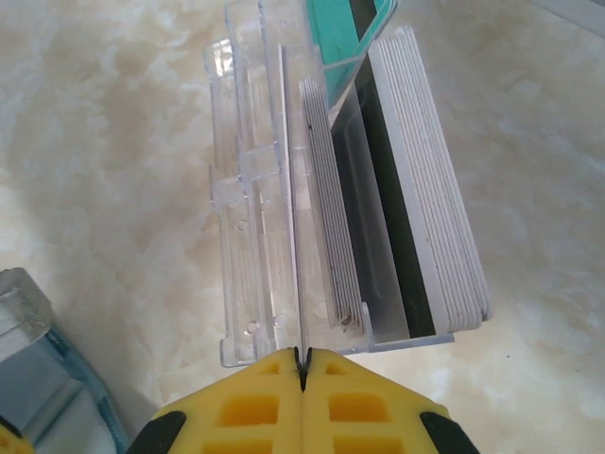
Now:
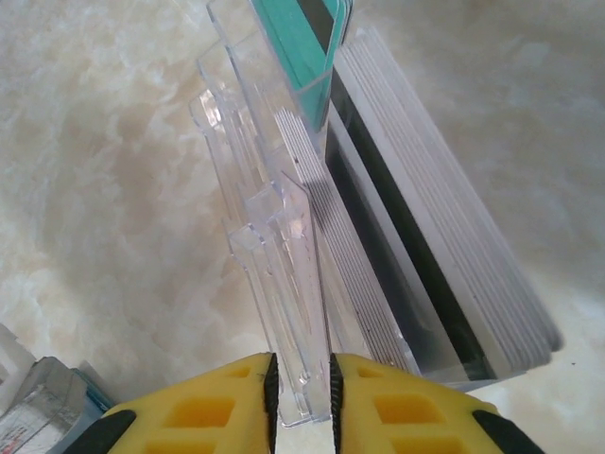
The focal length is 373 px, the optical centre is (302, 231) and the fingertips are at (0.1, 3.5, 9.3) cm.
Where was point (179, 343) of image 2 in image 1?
[145, 286]
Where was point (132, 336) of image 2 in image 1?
[95, 271]
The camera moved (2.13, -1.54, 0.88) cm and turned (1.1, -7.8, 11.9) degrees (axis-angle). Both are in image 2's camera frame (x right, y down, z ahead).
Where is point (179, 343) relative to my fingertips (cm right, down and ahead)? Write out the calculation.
Match in image 1: (145, 286)
Lens distortion: small
With the camera's turn undone = (145, 286) rotated by (-1.1, 7.8, -11.9) degrees = (216, 316)
Disparity in x = 216 - 179 = 37 px
Pixels from centre = 216 - 302 = -86 px
Depth = (focal length * move right - pixels from centre * move ahead) / disparity = (373 * 2.13 - (-86) * 0.88) / 37 = (794.49 - (-75.68)) / 37 = 870.17 / 37 = 23.5 cm
Right of the camera = (x - centre x) * depth / focal length = (179 - 302) * 23.5 / 373 = -7.7 cm
Down from the camera = (y - centre y) * depth / focal length = (343 - 231) * 23.5 / 373 = 7.1 cm
Offset = (right, down, depth) - fingertips = (-7.7, 7.1, 23.5) - (0.1, 3.5, 9.3) = (-7.8, 3.6, 14.2) cm
Between the fingers? no
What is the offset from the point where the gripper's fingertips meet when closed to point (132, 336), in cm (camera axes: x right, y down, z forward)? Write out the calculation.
Match in image 1: (95, 271)
Lens distortion: small
With the camera's turn undone = (95, 271) rotated by (-1.1, 7.8, -11.9) degrees = (169, 310)
Disparity in x = 169 - 132 = 37 px
Pixels from centre = 169 - 302 = -133 px
Depth = (focal length * move right - pixels from centre * move ahead) / disparity = (373 * 2.13 - (-133) * 0.88) / 37 = (794.49 - (-117.04)) / 37 = 911.53 / 37 = 24.6 cm
Right of the camera = (x - centre x) * depth / focal length = (132 - 302) * 24.6 / 373 = -11.2 cm
Down from the camera = (y - centre y) * depth / focal length = (336 - 231) * 24.6 / 373 = 6.9 cm
Offset = (right, down, depth) - fingertips = (-11.2, 6.9, 24.6) - (0.1, 3.5, 9.3) = (-11.3, 3.4, 15.3) cm
Between the fingers? no
